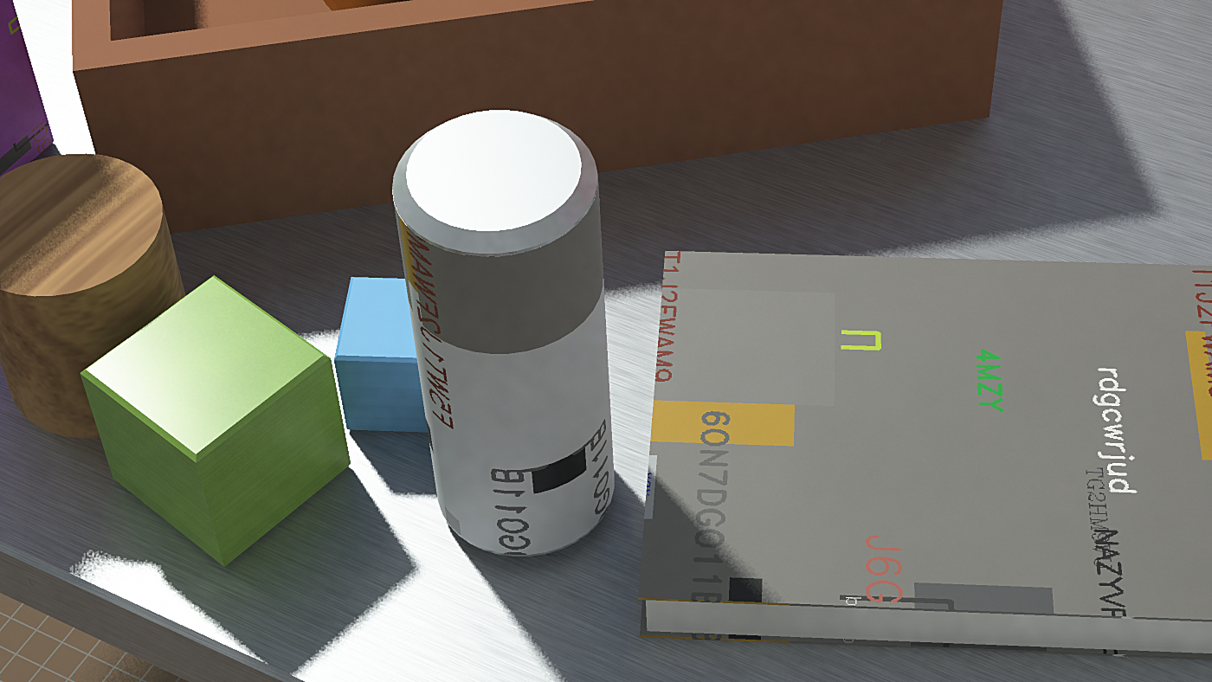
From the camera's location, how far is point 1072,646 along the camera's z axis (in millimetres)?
633

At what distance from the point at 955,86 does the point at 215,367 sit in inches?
10.91

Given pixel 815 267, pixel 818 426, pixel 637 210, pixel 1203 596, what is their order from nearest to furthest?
pixel 1203 596
pixel 818 426
pixel 815 267
pixel 637 210

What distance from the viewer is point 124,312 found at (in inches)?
26.29

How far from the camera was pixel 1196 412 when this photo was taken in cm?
66.6

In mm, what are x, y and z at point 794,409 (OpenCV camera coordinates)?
(56, 20, 672)

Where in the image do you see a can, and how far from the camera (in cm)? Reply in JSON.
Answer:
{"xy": [509, 327], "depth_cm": 58.5}

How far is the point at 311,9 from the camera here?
0.832 metres

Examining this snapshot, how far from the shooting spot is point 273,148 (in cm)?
73.9

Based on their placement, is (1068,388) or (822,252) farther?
(822,252)

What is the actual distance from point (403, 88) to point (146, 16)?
15.1 centimetres

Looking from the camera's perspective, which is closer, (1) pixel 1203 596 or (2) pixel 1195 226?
(1) pixel 1203 596

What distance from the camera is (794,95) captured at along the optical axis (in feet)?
2.496

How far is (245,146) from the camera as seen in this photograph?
0.737 meters

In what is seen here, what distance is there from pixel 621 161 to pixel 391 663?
211mm

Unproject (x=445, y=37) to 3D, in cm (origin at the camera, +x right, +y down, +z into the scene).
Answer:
(-5.1, -9.6, 71.7)

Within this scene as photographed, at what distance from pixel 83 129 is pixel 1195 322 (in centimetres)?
38.5

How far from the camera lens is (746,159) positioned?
0.773 m
